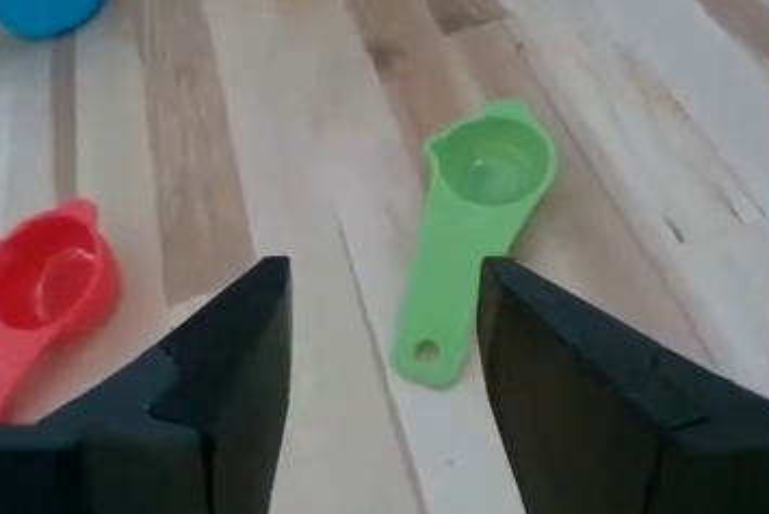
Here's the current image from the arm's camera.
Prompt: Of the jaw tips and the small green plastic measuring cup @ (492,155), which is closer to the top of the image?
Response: the small green plastic measuring cup @ (492,155)

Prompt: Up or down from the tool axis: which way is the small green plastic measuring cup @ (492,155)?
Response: down

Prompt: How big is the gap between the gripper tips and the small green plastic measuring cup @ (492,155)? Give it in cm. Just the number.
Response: 23.0

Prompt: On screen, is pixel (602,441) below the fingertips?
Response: yes

